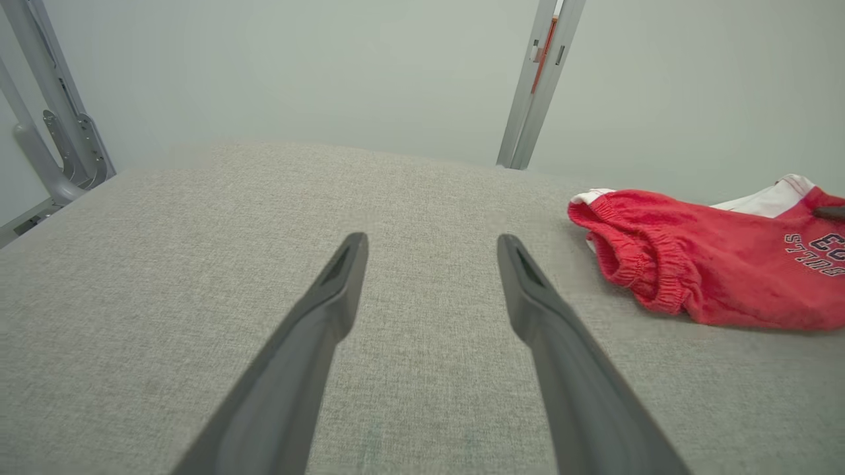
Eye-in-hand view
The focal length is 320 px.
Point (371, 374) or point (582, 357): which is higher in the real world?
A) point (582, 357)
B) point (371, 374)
A) point (582, 357)
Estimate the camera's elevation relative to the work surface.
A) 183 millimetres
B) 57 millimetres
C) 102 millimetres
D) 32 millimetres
A) 183 millimetres
